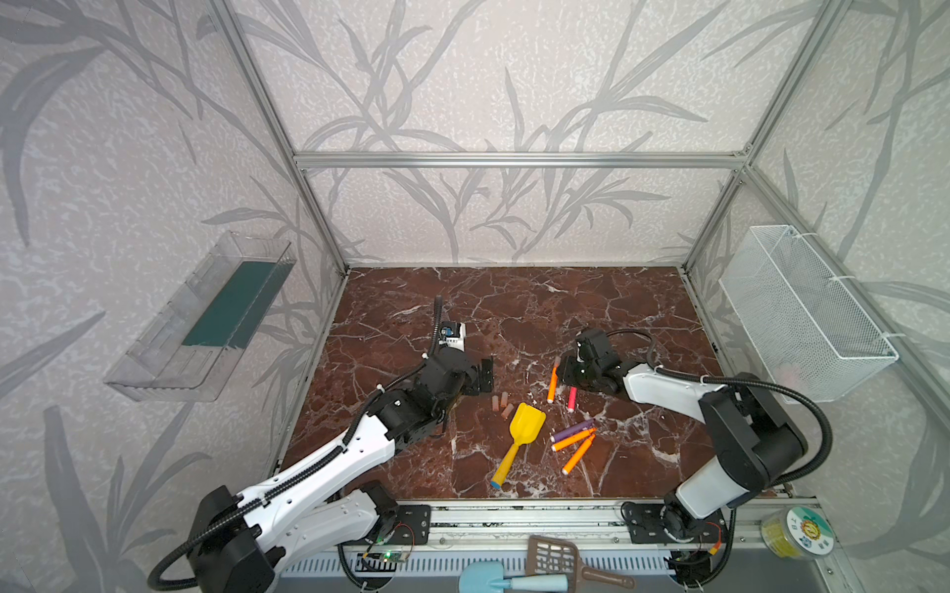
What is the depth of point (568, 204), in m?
1.104
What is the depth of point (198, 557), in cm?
42.5
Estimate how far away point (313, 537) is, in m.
0.518
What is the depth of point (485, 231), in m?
1.177
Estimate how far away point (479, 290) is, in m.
1.183
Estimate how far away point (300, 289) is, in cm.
104.4
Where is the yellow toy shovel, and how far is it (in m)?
(527, 424), 0.882 m
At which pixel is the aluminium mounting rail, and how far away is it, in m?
(452, 523), 0.768 m
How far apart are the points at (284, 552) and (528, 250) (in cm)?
98.8
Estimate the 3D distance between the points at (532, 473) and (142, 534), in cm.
68.9
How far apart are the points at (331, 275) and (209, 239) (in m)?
0.511
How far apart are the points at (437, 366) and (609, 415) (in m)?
0.541
